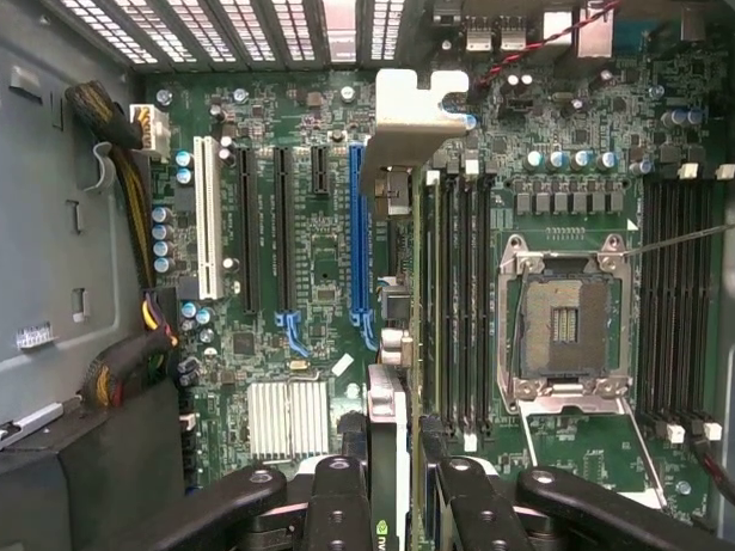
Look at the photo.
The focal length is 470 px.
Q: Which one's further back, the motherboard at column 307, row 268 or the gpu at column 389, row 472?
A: motherboard
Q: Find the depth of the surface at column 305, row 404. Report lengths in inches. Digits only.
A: 10.4
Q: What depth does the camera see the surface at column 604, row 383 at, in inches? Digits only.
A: 10.5
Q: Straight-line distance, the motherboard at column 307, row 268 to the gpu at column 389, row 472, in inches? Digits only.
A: 5.8
